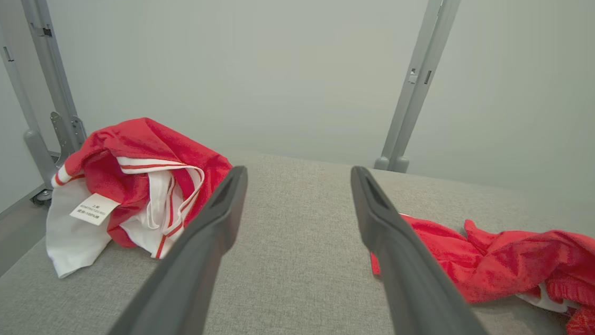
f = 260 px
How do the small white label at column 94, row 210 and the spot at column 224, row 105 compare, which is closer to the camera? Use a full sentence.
Comparing the small white label at column 94, row 210 and the spot at column 224, row 105, the smaller distance from the camera belongs to the small white label at column 94, row 210.
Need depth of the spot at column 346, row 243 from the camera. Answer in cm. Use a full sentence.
The spot at column 346, row 243 has a depth from the camera of 31 centimeters.
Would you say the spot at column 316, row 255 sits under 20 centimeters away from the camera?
no
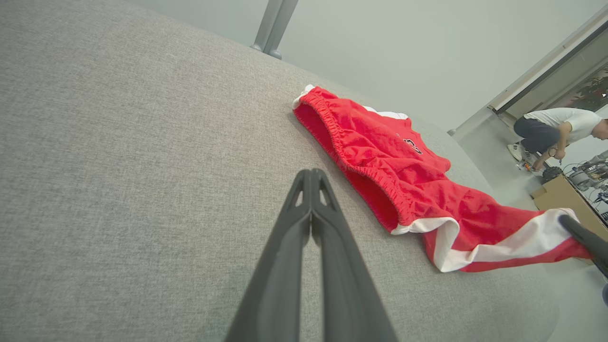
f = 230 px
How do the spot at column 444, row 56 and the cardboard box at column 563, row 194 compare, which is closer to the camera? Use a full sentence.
Comparing the spot at column 444, row 56 and the cardboard box at column 563, row 194, the smaller distance from the camera belongs to the spot at column 444, row 56.
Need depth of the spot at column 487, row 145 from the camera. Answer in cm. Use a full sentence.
The spot at column 487, row 145 has a depth from the camera of 243 centimeters.
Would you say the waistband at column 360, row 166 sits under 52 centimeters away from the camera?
yes
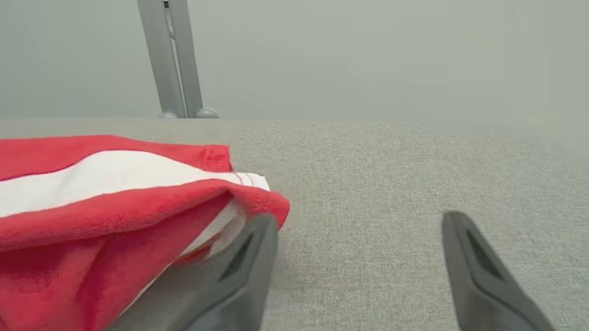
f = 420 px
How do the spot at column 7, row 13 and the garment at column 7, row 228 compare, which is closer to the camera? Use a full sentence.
Comparing the spot at column 7, row 13 and the garment at column 7, row 228, the smaller distance from the camera belongs to the garment at column 7, row 228.
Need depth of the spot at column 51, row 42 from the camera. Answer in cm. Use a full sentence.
The spot at column 51, row 42 has a depth from the camera of 74 centimeters.
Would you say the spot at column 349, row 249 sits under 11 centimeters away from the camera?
no
